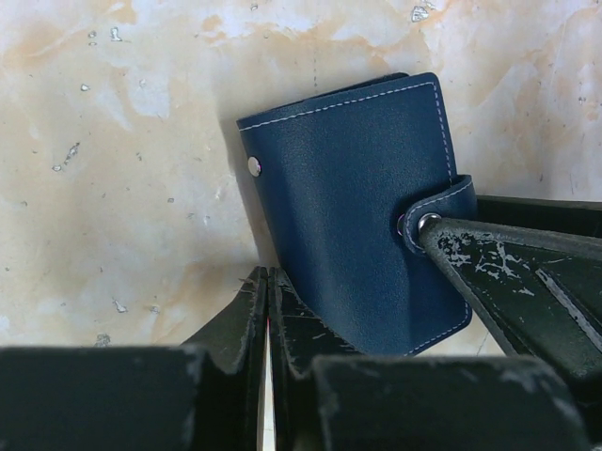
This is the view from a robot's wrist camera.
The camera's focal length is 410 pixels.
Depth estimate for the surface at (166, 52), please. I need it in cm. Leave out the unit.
12.7

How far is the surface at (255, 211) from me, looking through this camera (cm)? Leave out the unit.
14.8

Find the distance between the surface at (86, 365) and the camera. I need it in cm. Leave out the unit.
3.1

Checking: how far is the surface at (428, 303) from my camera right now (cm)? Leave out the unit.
16.6

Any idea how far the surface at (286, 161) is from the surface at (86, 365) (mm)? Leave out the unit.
108

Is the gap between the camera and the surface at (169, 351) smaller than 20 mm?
no

